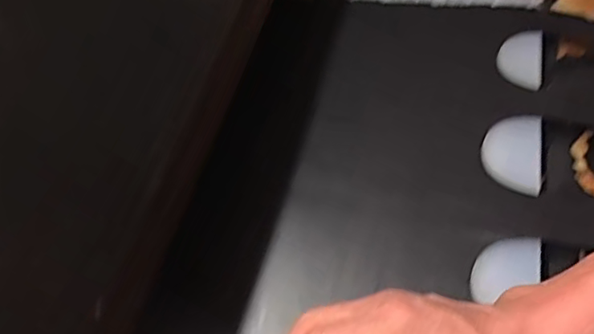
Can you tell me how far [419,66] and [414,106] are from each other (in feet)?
0.154

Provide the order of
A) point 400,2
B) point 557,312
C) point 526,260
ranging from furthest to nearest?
point 400,2 > point 526,260 > point 557,312

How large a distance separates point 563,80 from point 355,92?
190 millimetres

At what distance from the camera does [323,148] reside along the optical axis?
1.689 feet

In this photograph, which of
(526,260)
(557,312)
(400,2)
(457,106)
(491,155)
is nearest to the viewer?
(557,312)

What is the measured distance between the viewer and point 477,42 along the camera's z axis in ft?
1.827

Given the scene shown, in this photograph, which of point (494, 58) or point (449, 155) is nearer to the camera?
point (449, 155)

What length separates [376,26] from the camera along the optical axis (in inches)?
23.30

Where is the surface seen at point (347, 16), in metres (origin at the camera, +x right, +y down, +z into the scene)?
(0.054, -0.161, 0.607)

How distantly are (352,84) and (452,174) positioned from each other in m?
0.139

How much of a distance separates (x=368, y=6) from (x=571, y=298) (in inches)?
15.54

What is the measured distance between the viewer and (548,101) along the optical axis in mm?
497

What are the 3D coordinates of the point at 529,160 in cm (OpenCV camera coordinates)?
(18.8, -0.6, 46.1)

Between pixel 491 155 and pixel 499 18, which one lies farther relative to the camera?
pixel 499 18

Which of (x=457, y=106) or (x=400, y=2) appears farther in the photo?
(x=400, y=2)

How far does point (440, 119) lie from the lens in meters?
0.518

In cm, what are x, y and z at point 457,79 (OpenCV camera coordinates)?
(15.2, -8.2, 53.7)

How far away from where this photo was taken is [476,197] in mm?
459

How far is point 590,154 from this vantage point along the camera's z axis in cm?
49.9

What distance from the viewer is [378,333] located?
294 millimetres

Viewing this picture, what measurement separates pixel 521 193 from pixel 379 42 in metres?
0.214

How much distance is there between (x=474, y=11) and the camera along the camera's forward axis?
1.904 feet

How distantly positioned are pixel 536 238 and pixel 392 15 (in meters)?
0.287
